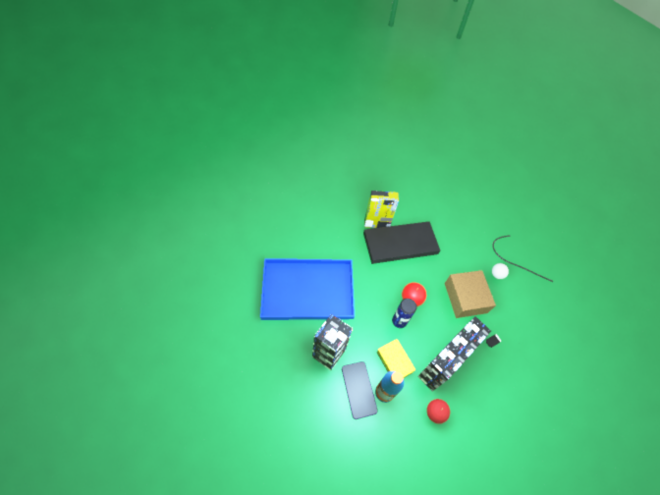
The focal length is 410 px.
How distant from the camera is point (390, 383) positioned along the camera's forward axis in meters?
1.079

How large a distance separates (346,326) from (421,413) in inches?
14.59

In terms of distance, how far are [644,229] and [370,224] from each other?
1173mm

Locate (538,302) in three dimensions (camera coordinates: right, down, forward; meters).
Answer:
(0.750, 0.196, 1.400)

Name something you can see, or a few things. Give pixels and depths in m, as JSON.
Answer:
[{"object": "sponge", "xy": [395, 358], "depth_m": 1.235}, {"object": "box", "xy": [454, 354], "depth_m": 1.124}, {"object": "bottle", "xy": [389, 386], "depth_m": 1.084}]

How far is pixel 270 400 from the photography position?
1193 millimetres

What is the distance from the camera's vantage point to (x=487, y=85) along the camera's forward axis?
2.005 metres

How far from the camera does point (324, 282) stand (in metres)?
1.389

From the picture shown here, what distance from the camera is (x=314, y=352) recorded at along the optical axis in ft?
3.939

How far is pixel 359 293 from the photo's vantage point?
1.380 m

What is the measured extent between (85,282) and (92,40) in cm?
122.9

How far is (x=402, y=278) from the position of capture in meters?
1.417

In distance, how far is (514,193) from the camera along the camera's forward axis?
1.651 meters

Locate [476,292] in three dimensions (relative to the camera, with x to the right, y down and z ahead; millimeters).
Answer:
(494, 150, 1328)

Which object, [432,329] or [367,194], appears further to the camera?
[367,194]

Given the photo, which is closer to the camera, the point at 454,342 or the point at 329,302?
the point at 454,342

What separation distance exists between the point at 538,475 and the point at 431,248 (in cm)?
76.4
